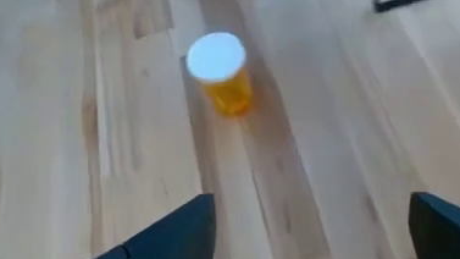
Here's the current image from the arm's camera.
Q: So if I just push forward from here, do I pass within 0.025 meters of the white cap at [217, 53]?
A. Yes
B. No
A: B. No
